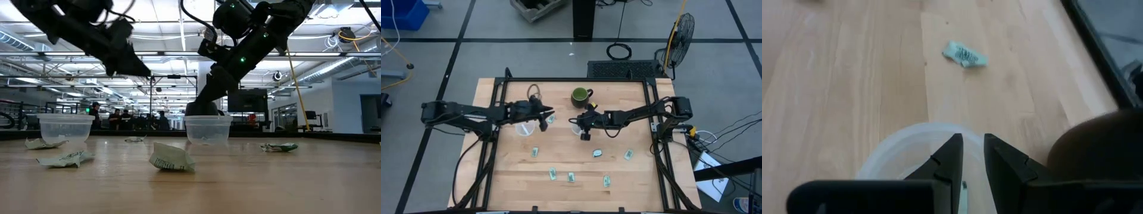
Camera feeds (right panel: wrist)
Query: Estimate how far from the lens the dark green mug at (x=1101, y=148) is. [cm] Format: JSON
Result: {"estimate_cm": 14.4}
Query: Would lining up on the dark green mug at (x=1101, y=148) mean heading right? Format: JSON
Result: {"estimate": true}
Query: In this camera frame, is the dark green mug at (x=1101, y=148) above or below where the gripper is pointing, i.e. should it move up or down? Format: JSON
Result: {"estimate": "down"}
